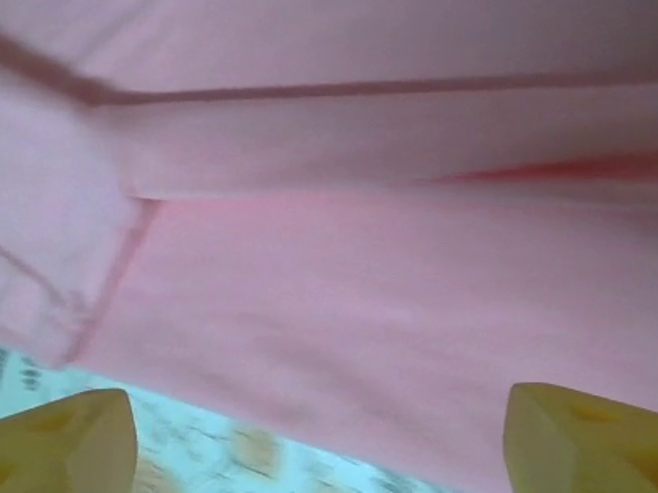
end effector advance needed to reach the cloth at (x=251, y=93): 4.2 in.
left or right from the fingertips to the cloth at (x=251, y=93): Left.
